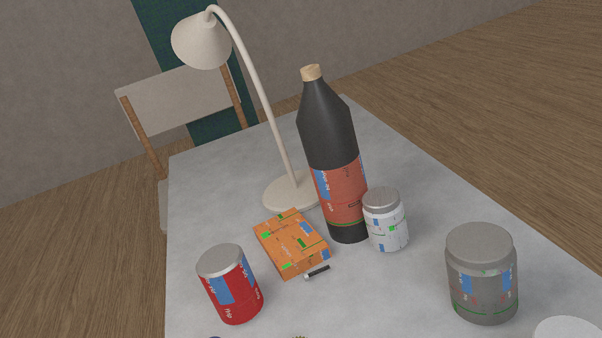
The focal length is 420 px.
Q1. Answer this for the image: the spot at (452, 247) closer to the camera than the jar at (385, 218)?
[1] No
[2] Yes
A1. 2

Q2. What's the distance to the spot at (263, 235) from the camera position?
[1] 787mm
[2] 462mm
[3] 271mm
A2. 1

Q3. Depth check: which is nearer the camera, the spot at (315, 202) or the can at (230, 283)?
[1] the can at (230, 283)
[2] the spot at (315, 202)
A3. 1

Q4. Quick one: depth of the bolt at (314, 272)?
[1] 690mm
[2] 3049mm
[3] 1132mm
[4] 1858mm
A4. 1

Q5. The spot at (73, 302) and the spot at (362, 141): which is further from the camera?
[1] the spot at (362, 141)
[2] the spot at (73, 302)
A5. 2

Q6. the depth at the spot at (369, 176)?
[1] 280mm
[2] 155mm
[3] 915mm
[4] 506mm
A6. 3

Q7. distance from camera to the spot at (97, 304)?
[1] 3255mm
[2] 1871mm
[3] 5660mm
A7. 2

